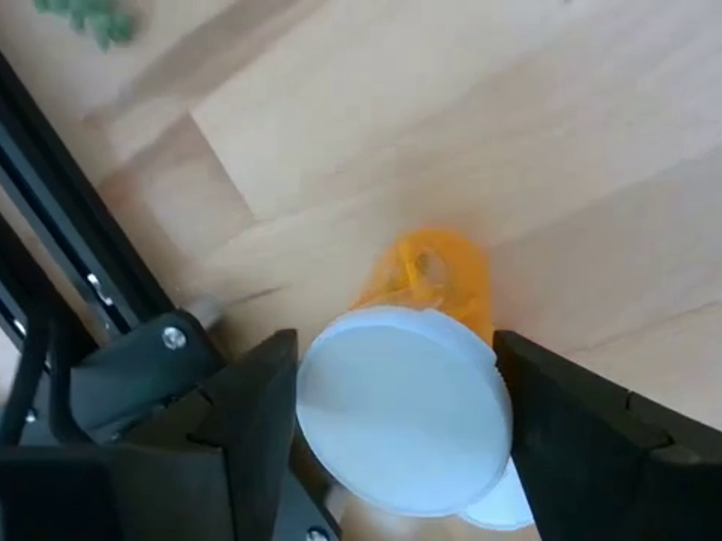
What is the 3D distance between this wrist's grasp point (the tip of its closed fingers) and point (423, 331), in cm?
2.5

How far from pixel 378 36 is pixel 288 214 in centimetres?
6.9

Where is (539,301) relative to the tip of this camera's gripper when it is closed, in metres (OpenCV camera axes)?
(0.054, -0.009, 0.060)

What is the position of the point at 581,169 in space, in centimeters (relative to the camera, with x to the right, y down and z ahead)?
(6.8, -3.1, 15.1)

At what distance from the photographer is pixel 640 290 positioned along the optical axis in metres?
0.159

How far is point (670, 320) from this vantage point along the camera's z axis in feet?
0.524

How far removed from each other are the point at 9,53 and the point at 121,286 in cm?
10.2

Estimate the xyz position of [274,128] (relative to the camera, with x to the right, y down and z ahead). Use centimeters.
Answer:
(-3.1, -5.0, 17.2)

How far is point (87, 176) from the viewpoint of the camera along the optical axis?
201 millimetres

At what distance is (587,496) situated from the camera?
7.2 cm

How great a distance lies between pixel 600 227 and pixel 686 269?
0.029 meters

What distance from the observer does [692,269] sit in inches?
6.01

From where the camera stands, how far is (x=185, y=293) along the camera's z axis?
0.209 m

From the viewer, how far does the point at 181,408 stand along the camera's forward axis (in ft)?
0.228

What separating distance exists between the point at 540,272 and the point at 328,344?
3.92 inches

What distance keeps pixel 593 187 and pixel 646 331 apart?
0.053 metres

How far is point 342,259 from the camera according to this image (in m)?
0.184

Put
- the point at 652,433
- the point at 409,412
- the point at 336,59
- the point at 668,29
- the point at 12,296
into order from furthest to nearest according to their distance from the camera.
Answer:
the point at 12,296 > the point at 336,59 > the point at 668,29 > the point at 409,412 > the point at 652,433

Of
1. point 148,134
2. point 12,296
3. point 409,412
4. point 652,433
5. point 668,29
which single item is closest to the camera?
point 652,433

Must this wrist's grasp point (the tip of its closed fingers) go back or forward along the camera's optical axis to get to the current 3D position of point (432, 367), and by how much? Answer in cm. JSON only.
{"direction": "back", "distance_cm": 2.2}

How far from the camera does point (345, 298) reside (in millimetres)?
189

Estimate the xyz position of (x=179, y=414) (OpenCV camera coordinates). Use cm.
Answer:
(-2.5, 2.0, 6.7)

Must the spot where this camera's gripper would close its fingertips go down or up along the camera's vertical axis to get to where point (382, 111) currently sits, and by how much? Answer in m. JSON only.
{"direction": "up", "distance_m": 0.072}

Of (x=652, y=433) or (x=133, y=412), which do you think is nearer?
(x=652, y=433)

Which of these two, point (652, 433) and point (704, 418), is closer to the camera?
point (652, 433)

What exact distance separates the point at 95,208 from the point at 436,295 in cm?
15.4

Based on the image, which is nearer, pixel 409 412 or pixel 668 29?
pixel 409 412
